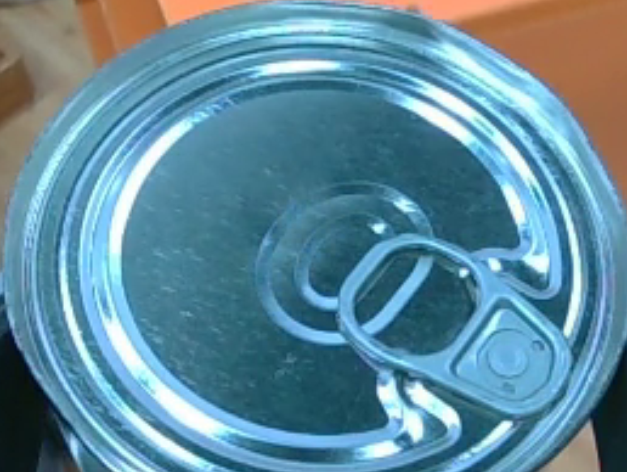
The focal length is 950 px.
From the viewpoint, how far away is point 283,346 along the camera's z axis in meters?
0.120

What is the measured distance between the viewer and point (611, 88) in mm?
354

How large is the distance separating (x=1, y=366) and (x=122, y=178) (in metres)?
0.029

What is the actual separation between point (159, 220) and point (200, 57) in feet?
0.090

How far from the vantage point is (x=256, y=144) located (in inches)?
5.31

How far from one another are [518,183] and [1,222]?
0.541 m

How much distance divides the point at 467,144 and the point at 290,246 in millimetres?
30

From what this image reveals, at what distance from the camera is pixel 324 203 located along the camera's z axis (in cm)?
13.0

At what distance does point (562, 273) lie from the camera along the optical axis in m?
0.125

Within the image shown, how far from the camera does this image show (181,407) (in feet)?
0.378

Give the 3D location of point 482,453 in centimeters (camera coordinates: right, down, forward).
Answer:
(2.0, 2.6, 11.3)

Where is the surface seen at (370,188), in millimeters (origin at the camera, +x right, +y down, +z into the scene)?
(8, -7, 132)

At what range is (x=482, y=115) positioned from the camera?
13.7cm

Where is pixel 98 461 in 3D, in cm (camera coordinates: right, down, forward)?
(-2.5, 2.6, 11.3)

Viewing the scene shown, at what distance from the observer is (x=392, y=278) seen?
0.125 metres

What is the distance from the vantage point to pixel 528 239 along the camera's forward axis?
0.128m

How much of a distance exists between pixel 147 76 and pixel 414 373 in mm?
58

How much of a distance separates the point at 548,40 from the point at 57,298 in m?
0.223
